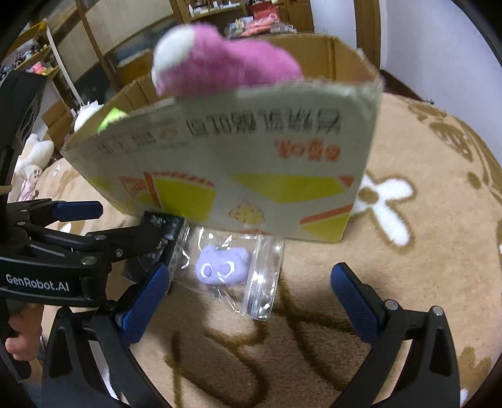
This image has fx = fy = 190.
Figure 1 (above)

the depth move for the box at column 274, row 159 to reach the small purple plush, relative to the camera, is farther
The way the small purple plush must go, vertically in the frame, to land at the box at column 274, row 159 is up.
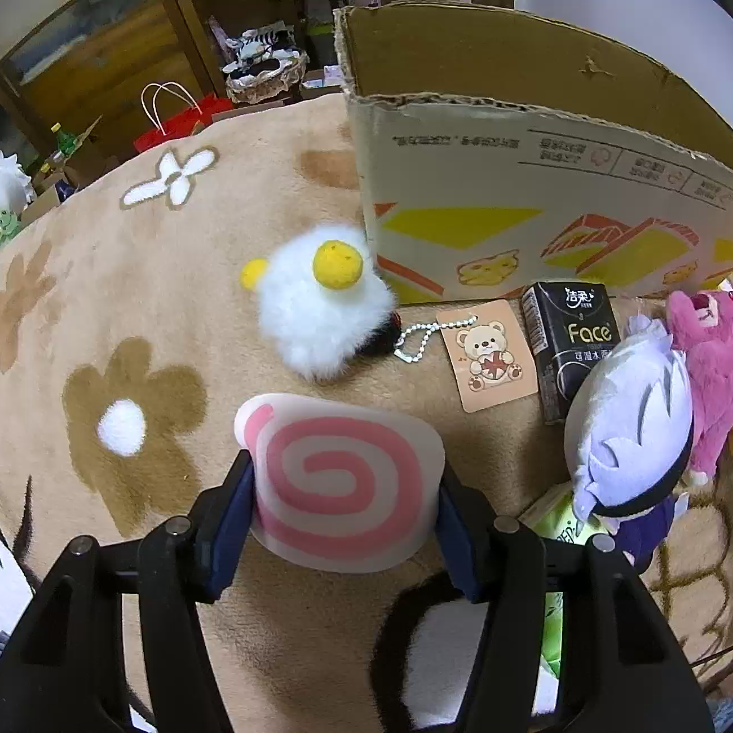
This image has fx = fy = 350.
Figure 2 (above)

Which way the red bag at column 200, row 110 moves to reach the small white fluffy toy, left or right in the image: right.
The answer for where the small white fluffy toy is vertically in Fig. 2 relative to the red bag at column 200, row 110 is down.
